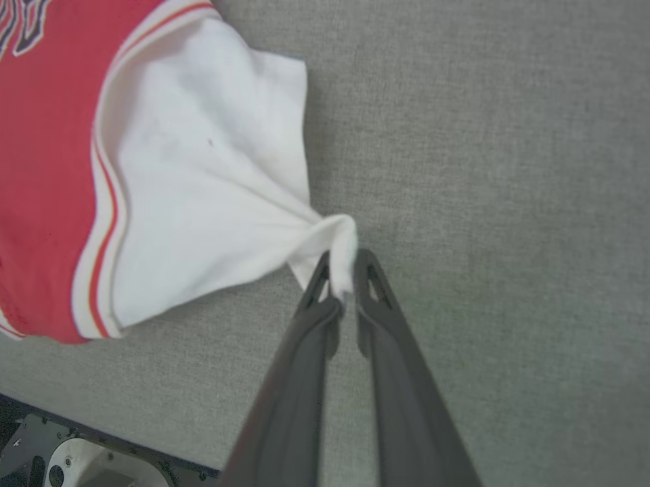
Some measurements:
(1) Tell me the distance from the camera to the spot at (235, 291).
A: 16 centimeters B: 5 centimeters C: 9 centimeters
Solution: A
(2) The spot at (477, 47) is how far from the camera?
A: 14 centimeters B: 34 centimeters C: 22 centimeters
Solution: A
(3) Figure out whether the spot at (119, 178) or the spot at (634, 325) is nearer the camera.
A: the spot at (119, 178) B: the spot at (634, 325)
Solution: B
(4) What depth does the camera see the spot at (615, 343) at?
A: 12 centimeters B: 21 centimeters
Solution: A
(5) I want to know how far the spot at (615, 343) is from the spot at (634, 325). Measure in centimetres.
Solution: 1 centimeter.
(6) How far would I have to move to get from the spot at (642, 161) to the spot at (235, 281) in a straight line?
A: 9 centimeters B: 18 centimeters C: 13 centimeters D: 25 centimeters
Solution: B
